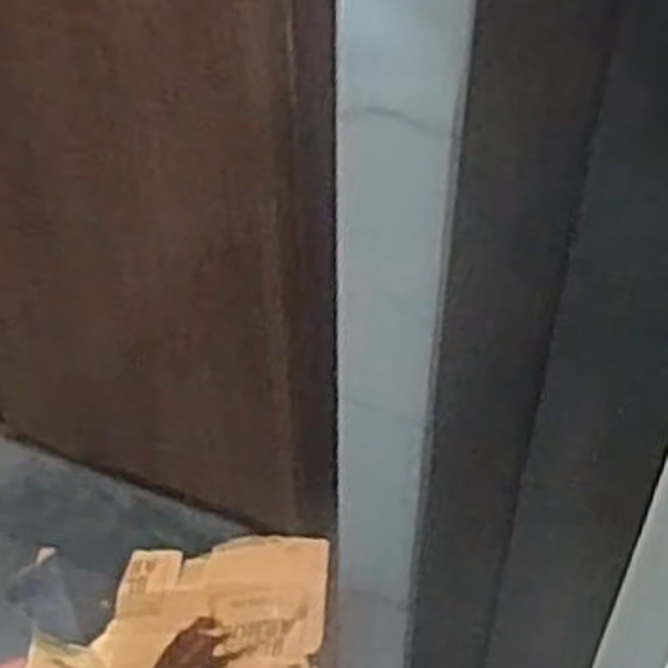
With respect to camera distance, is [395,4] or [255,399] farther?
[255,399]

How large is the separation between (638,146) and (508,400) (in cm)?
14.8

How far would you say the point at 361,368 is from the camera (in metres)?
0.579

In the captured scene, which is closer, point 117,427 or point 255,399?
point 255,399

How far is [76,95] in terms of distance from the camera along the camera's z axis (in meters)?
0.730

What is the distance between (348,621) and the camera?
0.767 metres

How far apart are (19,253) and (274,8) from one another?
0.326m

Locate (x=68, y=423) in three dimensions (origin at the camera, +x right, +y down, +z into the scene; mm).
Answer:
(-208, 71, 960)

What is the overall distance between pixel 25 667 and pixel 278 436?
41.6 centimetres

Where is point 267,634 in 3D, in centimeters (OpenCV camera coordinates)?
(-2.4, 10.6, 42.1)

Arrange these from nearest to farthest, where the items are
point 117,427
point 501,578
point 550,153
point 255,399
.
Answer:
point 550,153 → point 501,578 → point 255,399 → point 117,427

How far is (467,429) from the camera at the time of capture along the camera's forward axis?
55.6 centimetres

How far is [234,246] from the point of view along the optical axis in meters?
0.737

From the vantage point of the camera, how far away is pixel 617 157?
0.403 metres

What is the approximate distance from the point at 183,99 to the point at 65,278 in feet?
0.727

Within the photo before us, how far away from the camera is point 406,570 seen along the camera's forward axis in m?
0.678

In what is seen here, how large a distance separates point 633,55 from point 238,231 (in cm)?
37.4

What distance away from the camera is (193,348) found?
830mm

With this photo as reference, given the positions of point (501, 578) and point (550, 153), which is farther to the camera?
point (501, 578)

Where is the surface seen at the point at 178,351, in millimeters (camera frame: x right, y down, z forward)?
(-107, 13, 842)

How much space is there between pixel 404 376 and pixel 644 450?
11.8 centimetres

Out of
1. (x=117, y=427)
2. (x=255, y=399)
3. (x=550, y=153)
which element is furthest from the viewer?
(x=117, y=427)

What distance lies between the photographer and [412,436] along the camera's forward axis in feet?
1.963
